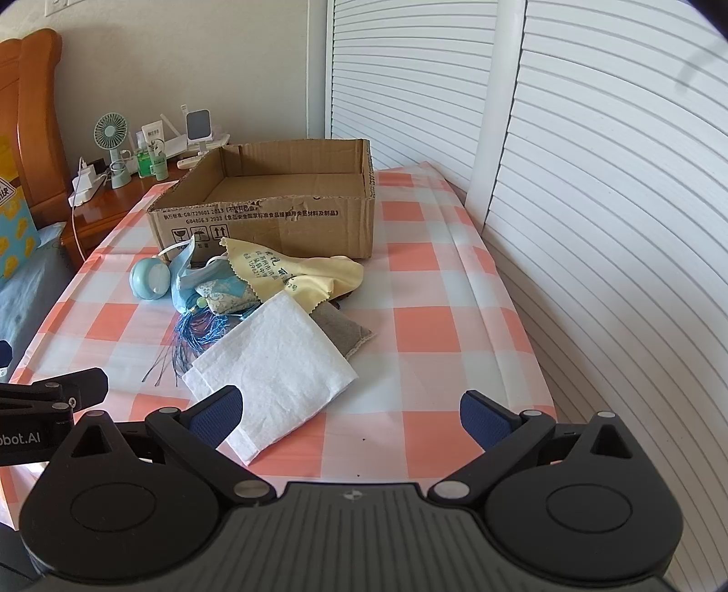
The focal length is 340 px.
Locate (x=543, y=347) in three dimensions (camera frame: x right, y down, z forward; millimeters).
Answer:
(269, 51, 434)

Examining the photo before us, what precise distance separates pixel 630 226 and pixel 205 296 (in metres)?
0.42

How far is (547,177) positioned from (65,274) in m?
0.94

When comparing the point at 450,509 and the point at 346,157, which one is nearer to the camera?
the point at 450,509

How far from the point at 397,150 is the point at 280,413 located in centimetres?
66.3

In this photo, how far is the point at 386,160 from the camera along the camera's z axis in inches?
30.12

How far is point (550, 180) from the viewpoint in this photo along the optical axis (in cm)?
34.4

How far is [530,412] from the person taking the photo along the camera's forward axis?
9.7 centimetres

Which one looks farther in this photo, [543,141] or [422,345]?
[543,141]

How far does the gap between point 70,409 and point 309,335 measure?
18.1 centimetres

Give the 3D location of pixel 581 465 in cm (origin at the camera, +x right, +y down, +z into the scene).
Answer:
(5.3, 3.6, 6.0)

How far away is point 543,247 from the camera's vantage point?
0.39 meters

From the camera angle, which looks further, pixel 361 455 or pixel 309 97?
pixel 309 97

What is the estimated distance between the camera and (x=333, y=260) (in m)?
0.33

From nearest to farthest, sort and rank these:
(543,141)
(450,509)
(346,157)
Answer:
(450,509)
(543,141)
(346,157)

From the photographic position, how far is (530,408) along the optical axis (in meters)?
0.24

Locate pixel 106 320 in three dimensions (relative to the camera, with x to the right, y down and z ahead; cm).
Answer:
(-27.4, 1.0, 30.0)

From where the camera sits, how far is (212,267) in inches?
11.50

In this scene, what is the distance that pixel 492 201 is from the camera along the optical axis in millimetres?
452

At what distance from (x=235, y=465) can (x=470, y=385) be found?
0.22 m

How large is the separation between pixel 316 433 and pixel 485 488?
0.595 ft

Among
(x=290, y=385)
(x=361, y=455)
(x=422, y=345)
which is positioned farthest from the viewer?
(x=422, y=345)

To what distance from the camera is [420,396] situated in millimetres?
249
